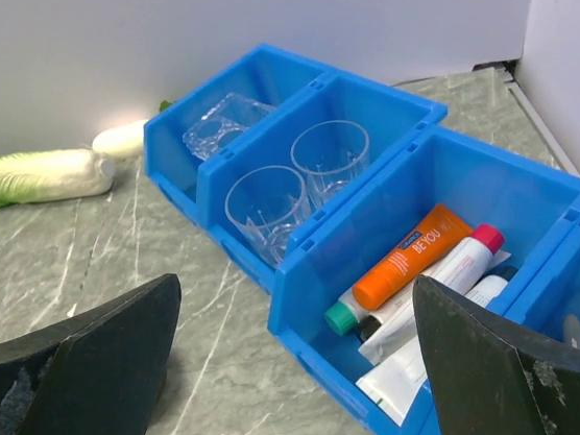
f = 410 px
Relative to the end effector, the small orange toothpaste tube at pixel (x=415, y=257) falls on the right.
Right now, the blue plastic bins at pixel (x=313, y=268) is 19.8 centimeters from the gripper tips.
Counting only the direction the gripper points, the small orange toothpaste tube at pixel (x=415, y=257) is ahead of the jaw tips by 14.8 centimeters.
